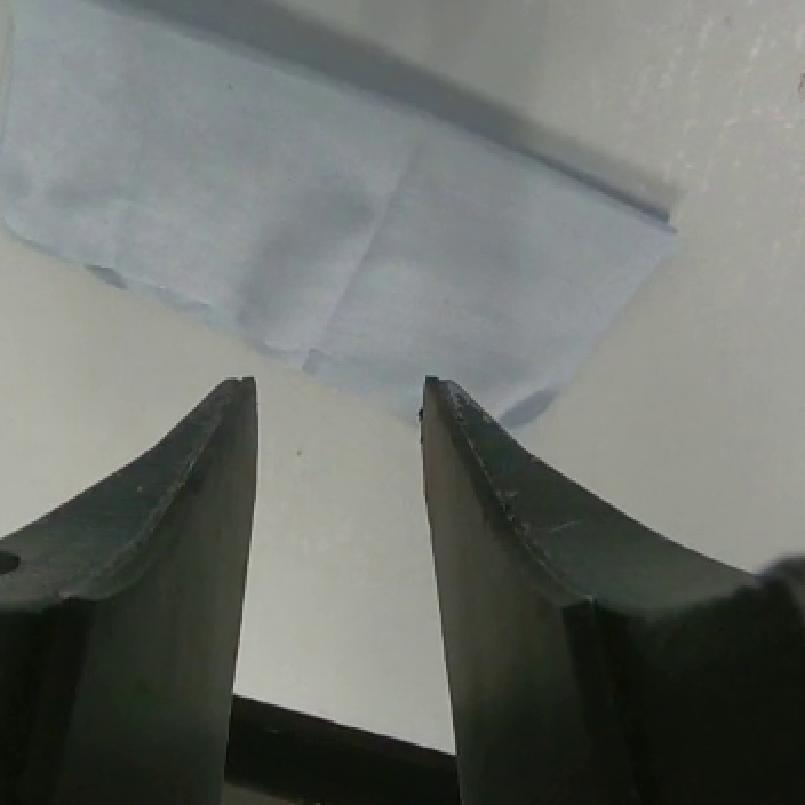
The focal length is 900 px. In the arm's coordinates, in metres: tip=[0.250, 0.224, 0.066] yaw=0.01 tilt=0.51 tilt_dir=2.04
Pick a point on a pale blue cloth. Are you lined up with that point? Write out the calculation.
Pale blue cloth: pixel (312, 213)
Where the gripper would land: (395, 281)
Gap right in the image ≈ -0.018 m
Gap up in the image ≈ 0.014 m
Image right, in the arm's axes = (cos(yaw), sin(yaw)) = (cos(0.01), sin(0.01)) = (1.000, 0.010)
Image up, in the arm's axes = (-sin(yaw), cos(yaw)) = (-0.010, 1.000)
Move = gap right × image right + gap up × image up = -0.018 × (1.000, 0.010) + 0.014 × (-0.010, 1.000) = (-0.018, 0.014) m
Target = tip + move = (0.250, 0.224) + (-0.018, 0.014) = (0.232, 0.238) m
Length of the move = √((-0.018)² + 0.014²) = 0.023 m
Lined up (within 0.02 m)? 0.023 ≥ 0.02, so no
